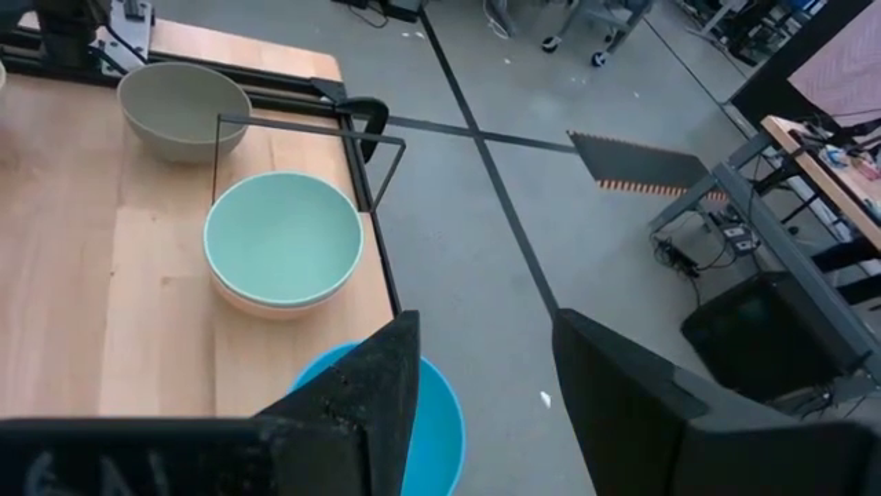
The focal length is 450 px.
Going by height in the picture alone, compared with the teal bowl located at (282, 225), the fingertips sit lower.
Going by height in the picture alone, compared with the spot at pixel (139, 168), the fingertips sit lower.
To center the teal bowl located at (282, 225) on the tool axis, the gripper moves 18.5 cm to the left and 8.8 cm down.
